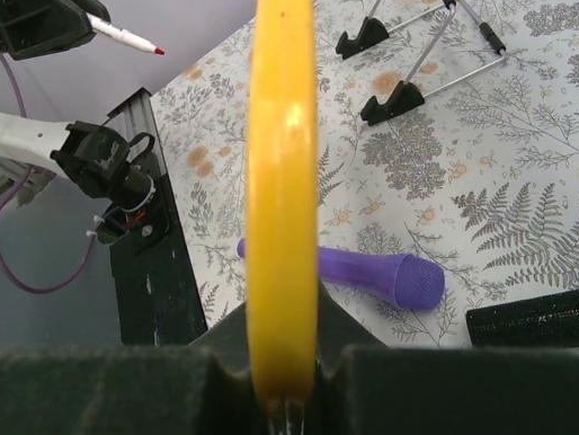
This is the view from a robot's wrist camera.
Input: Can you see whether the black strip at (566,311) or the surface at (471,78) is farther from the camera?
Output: surface at (471,78)
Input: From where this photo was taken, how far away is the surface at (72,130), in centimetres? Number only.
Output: 59.3
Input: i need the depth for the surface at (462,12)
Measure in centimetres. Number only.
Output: 56.3
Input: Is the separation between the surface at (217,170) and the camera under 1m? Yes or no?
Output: yes
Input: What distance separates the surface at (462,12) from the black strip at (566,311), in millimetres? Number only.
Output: 419
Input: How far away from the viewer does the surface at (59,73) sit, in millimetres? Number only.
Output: 821
